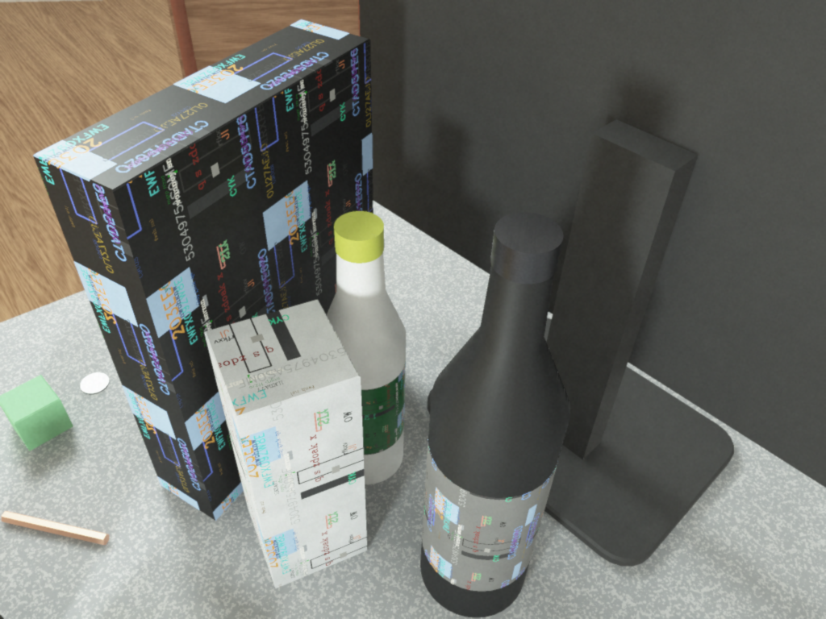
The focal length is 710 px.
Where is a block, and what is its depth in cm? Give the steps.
Position in the image: (35, 412)
Edge pixels: (20, 385), (50, 438)
Size in pixels = sqrt((50 - 20)^2 + (438 - 385)^2) = 61 px
True size: about 5.0 cm
Distance from the camera = focal length * true size / size in pixels = 710 * 5.0 / 61 = 58.2 cm
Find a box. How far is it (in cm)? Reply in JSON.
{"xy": [294, 436], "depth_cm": 40.1}
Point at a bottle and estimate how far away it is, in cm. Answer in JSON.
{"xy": [371, 339], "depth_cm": 46.4}
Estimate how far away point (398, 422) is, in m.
0.533
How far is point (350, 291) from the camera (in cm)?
44.6
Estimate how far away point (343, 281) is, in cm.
44.5
